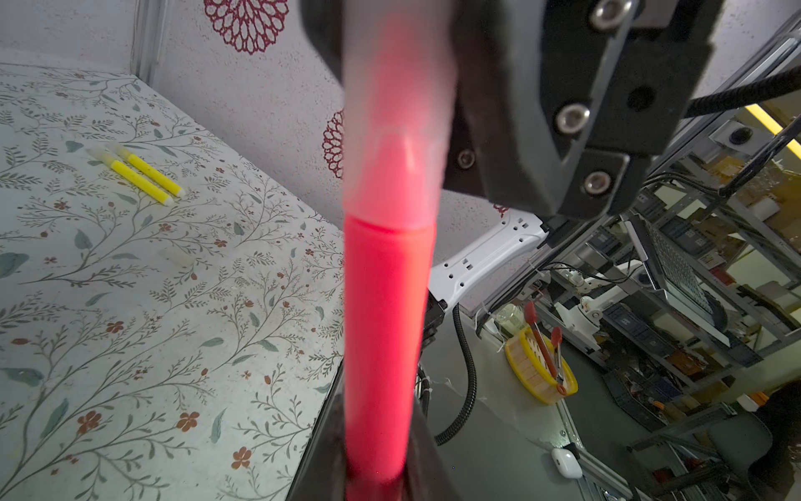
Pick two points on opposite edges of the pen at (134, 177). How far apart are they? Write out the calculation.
Actual size ≈ 14.8 cm
Edge pixels: (92, 148), (172, 203)
Size in pixels = √((172 − 92)² + (203 − 148)²) = 97 px
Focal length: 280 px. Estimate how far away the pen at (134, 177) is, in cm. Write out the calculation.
Depth = focal length × actual size ÷ size in pixels = 280 × 14.8 ÷ 97 = 42.7 cm
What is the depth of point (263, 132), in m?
0.703
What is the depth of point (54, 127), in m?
0.428
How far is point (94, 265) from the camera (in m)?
0.329
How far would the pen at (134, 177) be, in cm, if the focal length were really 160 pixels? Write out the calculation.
Depth = focal length × actual size ÷ size in pixels = 160 × 14.8 ÷ 97 = 24.4 cm
